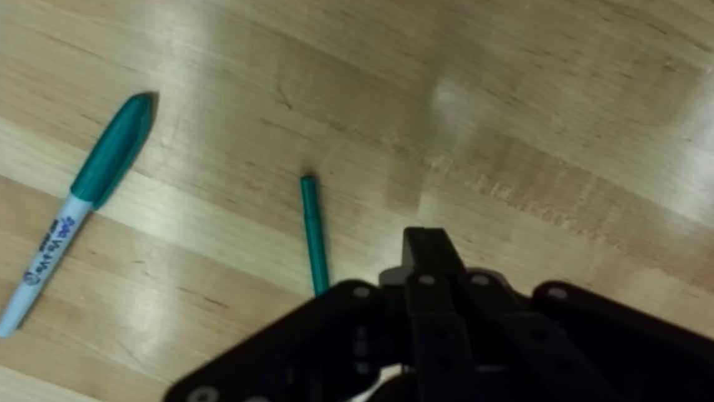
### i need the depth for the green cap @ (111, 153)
Roughly 0.187 m.

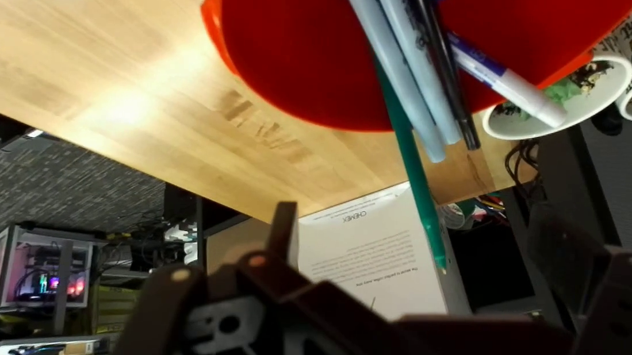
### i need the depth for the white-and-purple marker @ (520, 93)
Roughly 0.164 m.

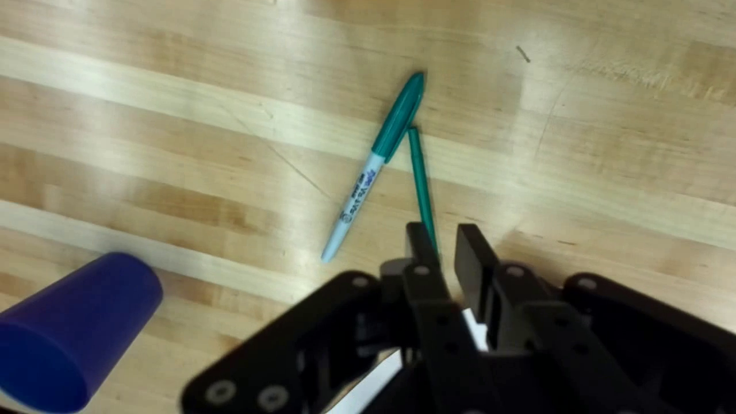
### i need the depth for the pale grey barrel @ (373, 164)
Roughly 0.260 m.

